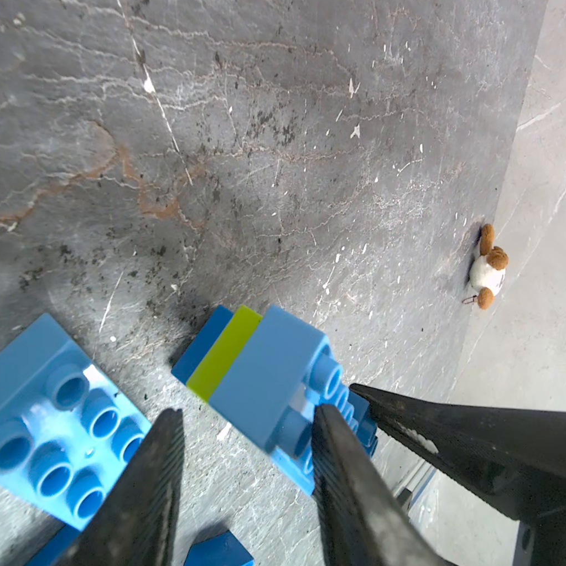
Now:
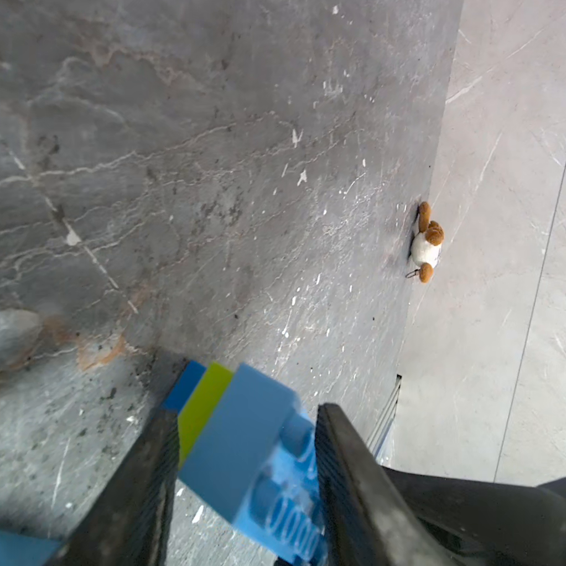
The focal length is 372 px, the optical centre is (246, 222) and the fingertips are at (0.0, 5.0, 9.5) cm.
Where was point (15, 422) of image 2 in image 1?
[83, 228]
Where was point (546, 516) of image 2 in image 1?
out of view
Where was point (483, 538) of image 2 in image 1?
[514, 454]
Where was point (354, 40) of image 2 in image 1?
[418, 16]
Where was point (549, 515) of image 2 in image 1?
out of view
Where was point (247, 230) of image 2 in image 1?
[298, 158]
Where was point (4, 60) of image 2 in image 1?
out of view
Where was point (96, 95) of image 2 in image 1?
out of view
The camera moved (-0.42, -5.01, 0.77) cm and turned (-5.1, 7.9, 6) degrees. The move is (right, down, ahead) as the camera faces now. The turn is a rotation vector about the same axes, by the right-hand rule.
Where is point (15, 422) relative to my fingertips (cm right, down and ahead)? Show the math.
Same point in image 1: (83, 228)
Lens distortion: small
With the camera's turn undone = (83, 228) rotated by (5.1, -7.9, -6) degrees = (17, 215)
Shift in y = 215 - 422 = -207 px
Pixels from centre = 215 - 222 = -7 px
Depth = (focal length * move down - pixels from centre * move ahead) / shift = (372 * (-5.01) - (-7) * 0.77) / (-207) = (-1863.72 - (-5.39)) / (-207) = -1858.33 / (-207) = 9.0 cm
Right of the camera: about -5.6 cm
Down from the camera: about 4.5 cm
From the fingertips = (right, down, depth) - fingertips = (-5.6, 4.5, 9.0) - (0.0, 5.0, 9.5) = (-5.6, -0.5, -0.5) cm
Between the fingers? no
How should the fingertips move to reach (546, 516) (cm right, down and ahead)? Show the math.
Same point in image 1: out of view, so can't triangulate
Depth: about 10.8 cm
Right of the camera: about 8.7 cm
Down from the camera: about 8.0 cm
From the fingertips = (right, down, depth) - fingertips = (8.7, 8.0, 10.8) - (0.0, 5.0, 9.5) = (8.7, 3.0, 1.3) cm
Between the fingers? no
